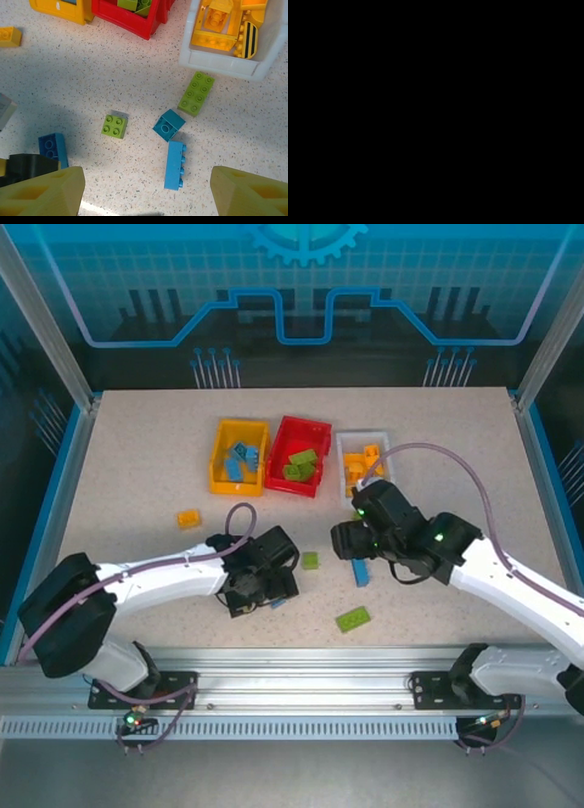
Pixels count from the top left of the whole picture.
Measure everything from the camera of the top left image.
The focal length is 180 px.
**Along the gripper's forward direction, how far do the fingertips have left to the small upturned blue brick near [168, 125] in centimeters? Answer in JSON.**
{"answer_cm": 15.2}

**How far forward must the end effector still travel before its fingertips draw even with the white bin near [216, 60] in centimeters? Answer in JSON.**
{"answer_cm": 18.5}

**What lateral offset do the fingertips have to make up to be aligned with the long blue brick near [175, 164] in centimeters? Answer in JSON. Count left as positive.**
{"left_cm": -3.9}

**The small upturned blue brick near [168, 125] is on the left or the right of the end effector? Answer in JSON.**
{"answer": "right"}

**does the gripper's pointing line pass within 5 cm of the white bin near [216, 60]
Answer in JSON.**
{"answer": false}

